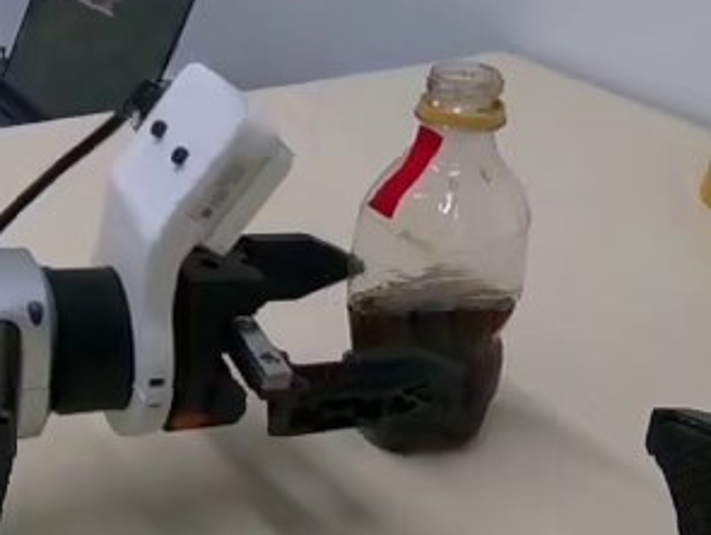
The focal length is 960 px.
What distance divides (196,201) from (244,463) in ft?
0.48

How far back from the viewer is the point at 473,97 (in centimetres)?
34.1

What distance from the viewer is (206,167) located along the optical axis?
0.863 ft

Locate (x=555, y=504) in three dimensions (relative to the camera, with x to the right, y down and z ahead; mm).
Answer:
(78, 94, 379)

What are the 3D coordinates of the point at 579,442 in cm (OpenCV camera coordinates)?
(9.5, 7.5, 41.6)

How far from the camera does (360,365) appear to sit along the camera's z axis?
1.096 feet

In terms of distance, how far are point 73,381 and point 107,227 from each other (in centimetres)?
5.0

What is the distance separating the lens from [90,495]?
34.9 centimetres

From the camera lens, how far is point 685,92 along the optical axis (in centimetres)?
79.3

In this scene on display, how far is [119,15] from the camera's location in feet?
3.09

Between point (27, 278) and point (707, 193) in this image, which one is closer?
point (27, 278)

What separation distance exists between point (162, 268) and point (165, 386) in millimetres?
38

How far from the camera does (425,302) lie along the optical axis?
1.155ft

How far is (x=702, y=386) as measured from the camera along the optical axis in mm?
462

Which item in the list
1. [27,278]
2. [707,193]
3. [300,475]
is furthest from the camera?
[707,193]

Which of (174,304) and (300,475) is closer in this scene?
(174,304)

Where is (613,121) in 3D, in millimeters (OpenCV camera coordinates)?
(202, -113, 794)

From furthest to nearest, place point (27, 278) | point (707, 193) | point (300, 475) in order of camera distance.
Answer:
point (707, 193) > point (300, 475) > point (27, 278)

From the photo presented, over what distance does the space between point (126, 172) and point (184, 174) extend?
0.03 metres

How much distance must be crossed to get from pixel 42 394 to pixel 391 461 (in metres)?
0.17

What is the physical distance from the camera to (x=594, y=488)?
0.39 m

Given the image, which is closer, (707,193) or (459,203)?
(459,203)

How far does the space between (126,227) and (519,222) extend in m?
0.15
